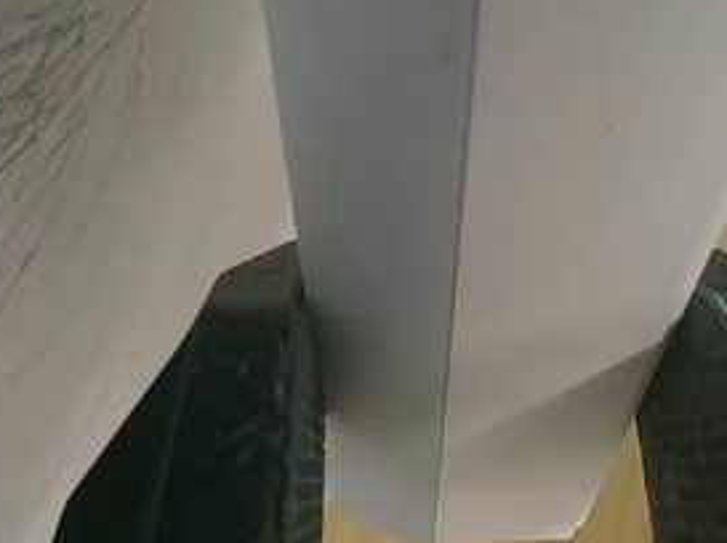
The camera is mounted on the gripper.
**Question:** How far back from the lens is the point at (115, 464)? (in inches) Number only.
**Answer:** 3

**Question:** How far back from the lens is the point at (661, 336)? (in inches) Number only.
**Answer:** 3

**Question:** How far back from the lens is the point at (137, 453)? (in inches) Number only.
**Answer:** 3

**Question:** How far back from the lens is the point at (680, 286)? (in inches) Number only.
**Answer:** 3

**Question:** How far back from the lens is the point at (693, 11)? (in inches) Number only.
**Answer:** 2

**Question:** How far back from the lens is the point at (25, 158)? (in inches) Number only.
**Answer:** 4

